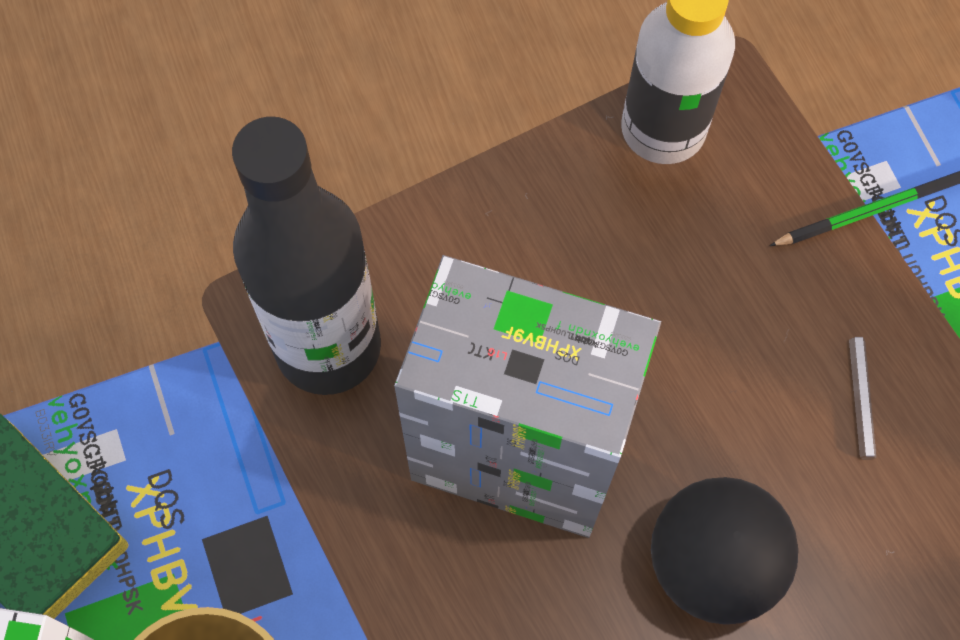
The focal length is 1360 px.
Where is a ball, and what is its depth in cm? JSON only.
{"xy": [724, 550], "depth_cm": 64.9}
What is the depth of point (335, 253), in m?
0.61
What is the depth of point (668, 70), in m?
0.71
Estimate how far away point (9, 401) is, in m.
1.71
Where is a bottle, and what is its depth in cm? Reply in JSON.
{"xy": [303, 263], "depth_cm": 60.3}
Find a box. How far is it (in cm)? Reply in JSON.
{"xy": [520, 394], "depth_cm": 57.7}
